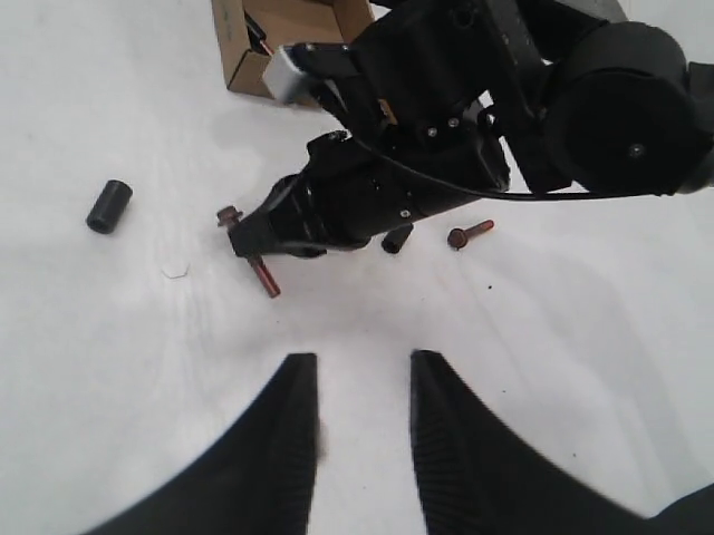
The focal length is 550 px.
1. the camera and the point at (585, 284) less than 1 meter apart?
Yep
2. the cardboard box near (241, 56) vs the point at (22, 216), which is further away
The cardboard box near (241, 56)
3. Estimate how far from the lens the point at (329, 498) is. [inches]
Roughly 14.3 inches
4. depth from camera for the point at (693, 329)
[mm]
Roughly 699 millimeters
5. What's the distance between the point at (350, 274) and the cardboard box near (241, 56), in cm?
Roughly 20.0 centimeters
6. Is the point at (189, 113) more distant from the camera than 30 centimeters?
Yep
